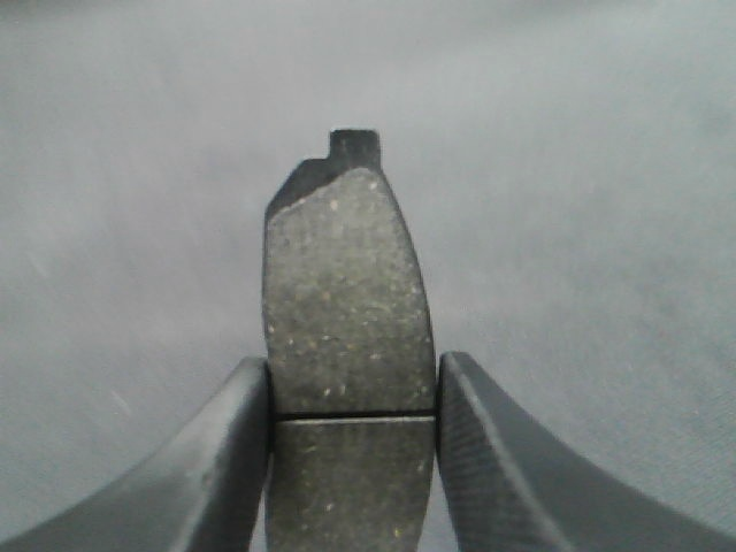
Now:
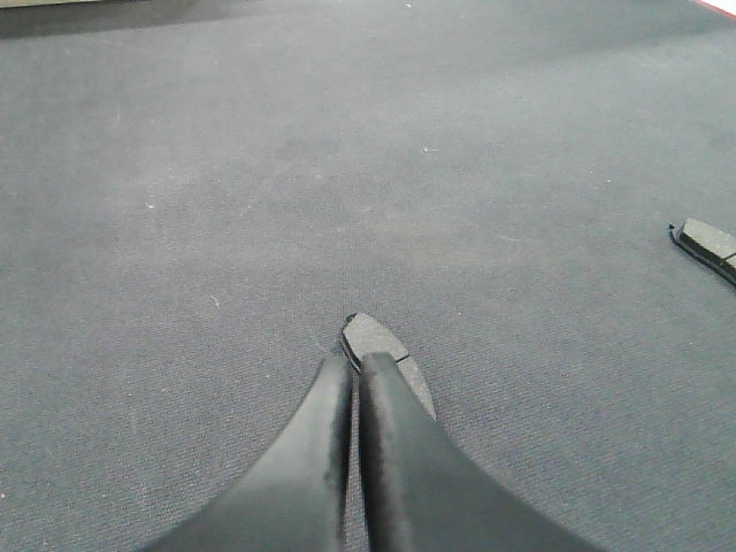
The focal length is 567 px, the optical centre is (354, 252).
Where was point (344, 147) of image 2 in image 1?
[280, 155]
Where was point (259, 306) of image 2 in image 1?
[179, 403]
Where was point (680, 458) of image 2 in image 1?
out of view
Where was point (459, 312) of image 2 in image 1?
hidden
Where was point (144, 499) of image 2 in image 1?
out of view
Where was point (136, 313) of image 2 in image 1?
[22, 427]
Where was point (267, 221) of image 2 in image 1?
[187, 272]
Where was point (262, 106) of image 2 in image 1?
[178, 99]
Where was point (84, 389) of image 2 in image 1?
out of view
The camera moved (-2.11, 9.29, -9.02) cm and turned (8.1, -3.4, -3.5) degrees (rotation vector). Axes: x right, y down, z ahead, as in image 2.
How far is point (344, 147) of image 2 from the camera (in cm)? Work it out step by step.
In image 1: (280, 155)
Lens distortion: small
With the camera's turn undone = (280, 155) rotated by (-8.1, 3.4, 3.5) degrees = (318, 233)
Parallax in y = 233 − 147 = 86 px
Pixels from centre = 233 − 252 = -19 px
Depth = (focal length × move down − pixels from centre × move ahead) / parallax = (567 × 9.29 − (-19) × (-9.02)) / 86 = (5267.43 − 171.38) / 86 = 5096.05 / 86 = 59.3 cm
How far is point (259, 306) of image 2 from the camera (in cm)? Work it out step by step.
In image 1: (179, 403)
Lens distortion: small
With the camera's turn undone = (179, 403) rotated by (-8.1, 3.4, 3.5) degrees = (196, 479)
Parallax in y = 479 − 306 = 173 px
Pixels from centre = 479 − 252 = 227 px
Depth = (focal length × move down − pixels from centre × move ahead) / parallax = (567 × 9.29 − 227 × (-9.02)) / 173 = (5267.43 − (-2047.54)) / 173 = 7314.97 / 173 = 42.3 cm
